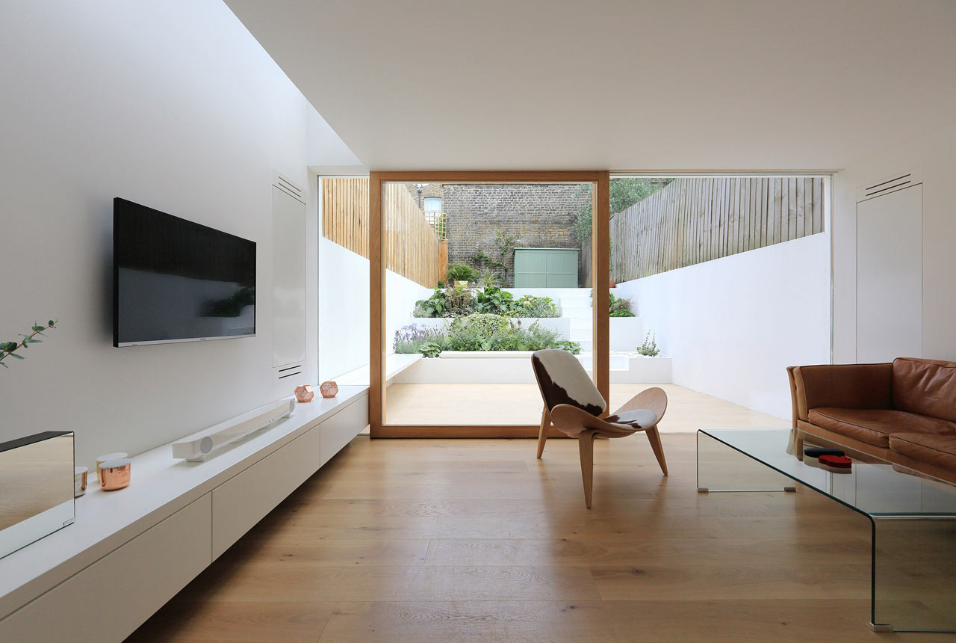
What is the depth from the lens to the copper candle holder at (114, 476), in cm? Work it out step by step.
Edge pixels: (114, 459), (114, 490)
Physical size parallel to the image plane ≈ 11.4 cm
Size in pixels = 490 − 459 = 31 px
Focal length ≈ 490 px
Distance from the camera = focal length × physical size ÷ size in pixels = 490 × 11.4 ÷ 31 = 180.2 cm
